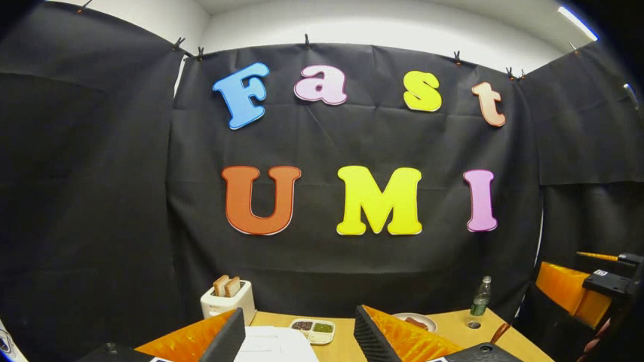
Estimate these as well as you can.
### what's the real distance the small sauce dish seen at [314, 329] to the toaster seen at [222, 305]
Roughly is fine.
31 centimetres.

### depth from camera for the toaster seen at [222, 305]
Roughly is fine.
53 centimetres.

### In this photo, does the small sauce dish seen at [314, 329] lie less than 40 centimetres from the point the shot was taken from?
No.

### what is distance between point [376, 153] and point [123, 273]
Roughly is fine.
110 centimetres.

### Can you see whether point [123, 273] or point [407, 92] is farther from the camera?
Point [407, 92].

